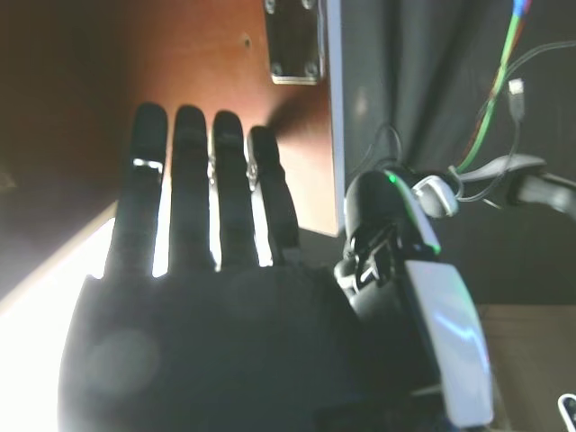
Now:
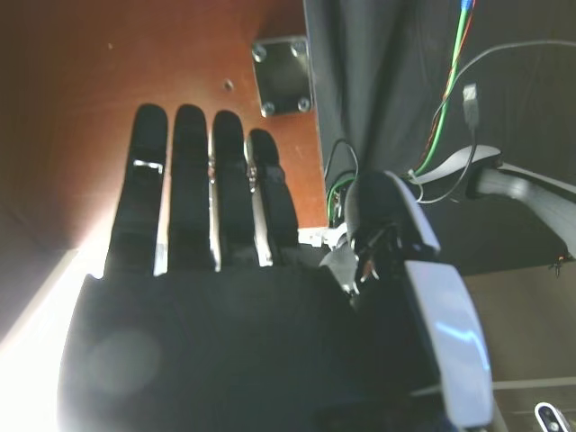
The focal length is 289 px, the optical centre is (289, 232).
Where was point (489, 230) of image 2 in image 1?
[528, 259]
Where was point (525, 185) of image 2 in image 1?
[568, 195]
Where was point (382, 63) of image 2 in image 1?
[433, 76]
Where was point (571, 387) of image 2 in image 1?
out of view
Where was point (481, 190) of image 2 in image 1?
[522, 197]
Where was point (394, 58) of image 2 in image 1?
[446, 72]
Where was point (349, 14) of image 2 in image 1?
[407, 28]
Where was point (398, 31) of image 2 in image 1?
[452, 47]
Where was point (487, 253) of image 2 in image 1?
[524, 284]
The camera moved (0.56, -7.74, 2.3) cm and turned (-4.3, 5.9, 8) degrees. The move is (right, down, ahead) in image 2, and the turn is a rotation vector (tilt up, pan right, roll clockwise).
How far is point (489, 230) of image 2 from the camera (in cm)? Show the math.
Match in image 1: (528, 259)
Lens distortion: too large to triangulate
Estimated depth ≈ 91.5 cm
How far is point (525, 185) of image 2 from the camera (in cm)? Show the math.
Match in image 1: (568, 195)
Lens distortion: too large to triangulate
Estimated depth ≈ 44.7 cm
